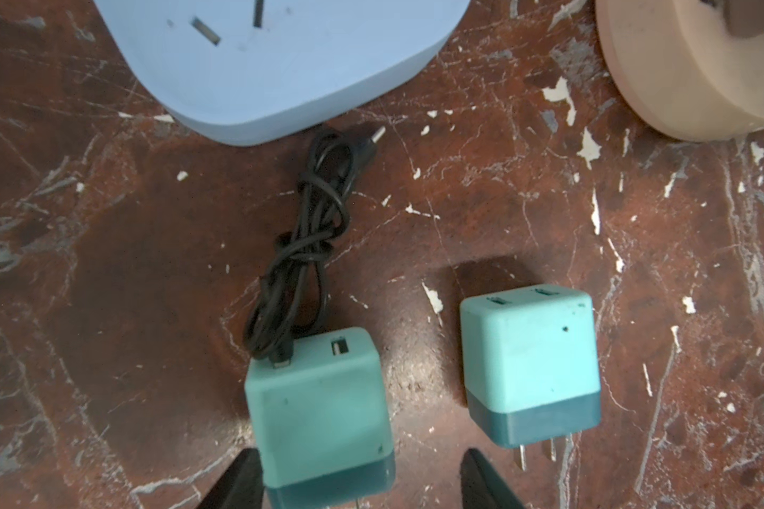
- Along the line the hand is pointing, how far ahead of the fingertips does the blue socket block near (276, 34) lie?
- About 44mm
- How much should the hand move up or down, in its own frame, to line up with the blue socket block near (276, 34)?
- 97mm up
